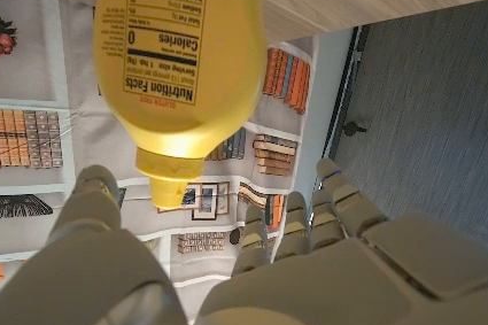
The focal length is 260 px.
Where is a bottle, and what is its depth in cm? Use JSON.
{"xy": [181, 66], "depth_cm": 11.8}
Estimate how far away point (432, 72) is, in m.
1.273
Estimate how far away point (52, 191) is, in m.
0.544
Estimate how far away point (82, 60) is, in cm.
50.4
